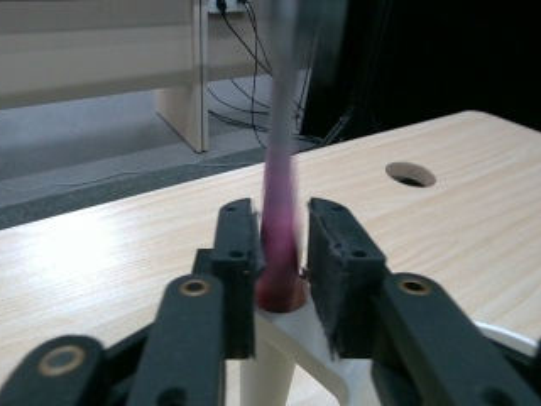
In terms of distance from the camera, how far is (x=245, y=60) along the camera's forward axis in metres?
1.502

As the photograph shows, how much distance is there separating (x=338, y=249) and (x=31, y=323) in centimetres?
19.9

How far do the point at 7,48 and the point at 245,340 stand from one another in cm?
137.6

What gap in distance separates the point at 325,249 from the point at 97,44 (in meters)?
1.379

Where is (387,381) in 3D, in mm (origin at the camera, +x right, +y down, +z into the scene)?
(22, 33, 69)

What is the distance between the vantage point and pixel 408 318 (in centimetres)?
6.3

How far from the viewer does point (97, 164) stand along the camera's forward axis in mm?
1515

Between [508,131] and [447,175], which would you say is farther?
[508,131]

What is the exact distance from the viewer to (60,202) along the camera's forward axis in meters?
1.295

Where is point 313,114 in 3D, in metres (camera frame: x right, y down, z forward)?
(0.168, -0.350, 1.458)

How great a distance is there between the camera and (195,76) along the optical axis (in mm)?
1435

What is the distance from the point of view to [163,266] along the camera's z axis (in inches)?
9.56

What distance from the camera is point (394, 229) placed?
297 mm

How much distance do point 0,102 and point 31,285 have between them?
4.085 ft

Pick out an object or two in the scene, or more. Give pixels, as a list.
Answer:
- toothbrush (279,210)

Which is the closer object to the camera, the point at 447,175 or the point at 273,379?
the point at 273,379

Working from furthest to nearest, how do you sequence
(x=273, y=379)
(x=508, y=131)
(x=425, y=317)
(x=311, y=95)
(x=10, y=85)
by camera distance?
(x=311, y=95) > (x=10, y=85) > (x=508, y=131) > (x=273, y=379) > (x=425, y=317)

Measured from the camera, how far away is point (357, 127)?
139.3 centimetres
